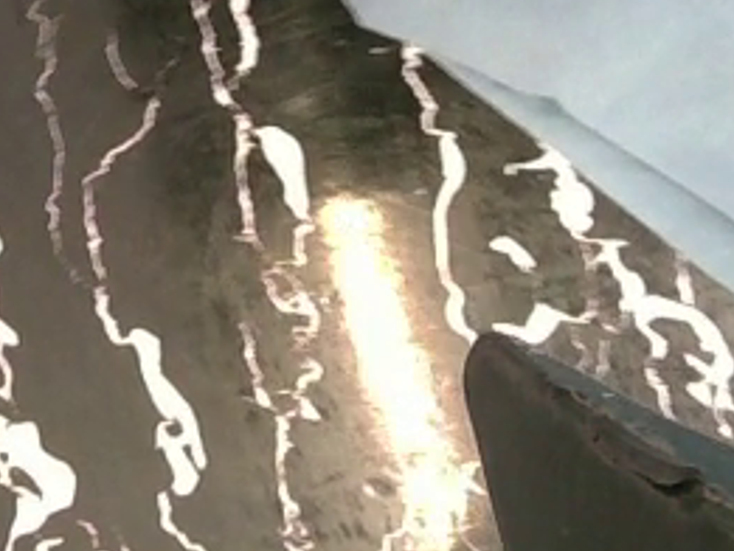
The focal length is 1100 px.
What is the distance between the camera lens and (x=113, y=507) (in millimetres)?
337

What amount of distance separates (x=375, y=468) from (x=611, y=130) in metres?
0.114

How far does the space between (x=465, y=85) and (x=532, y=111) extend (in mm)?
18

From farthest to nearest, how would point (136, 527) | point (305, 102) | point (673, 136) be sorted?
point (136, 527)
point (305, 102)
point (673, 136)

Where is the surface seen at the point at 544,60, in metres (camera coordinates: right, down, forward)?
(0.041, -0.052, 0.271)

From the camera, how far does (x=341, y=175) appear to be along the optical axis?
300mm

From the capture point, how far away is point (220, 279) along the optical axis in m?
0.313

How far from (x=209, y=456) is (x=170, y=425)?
0.015 metres

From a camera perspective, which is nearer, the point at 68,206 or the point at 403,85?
the point at 403,85

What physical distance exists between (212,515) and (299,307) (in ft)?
0.237

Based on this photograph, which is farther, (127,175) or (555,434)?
(127,175)

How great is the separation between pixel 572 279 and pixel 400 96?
6.5cm

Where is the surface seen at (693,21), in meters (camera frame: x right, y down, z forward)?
(0.072, -0.057, 0.258)

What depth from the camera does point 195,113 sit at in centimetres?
30.3

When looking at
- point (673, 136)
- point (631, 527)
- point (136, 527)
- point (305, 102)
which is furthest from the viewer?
point (136, 527)

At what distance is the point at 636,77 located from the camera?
269mm

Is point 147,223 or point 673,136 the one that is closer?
point 673,136

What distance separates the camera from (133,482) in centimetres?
33.4

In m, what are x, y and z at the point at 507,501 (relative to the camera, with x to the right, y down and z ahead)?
(0.017, 0.028, 0.144)

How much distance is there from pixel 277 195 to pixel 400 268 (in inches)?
1.54

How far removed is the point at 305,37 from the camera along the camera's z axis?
0.292 meters

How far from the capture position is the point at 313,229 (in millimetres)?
305

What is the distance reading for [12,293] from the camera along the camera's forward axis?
12.84 inches
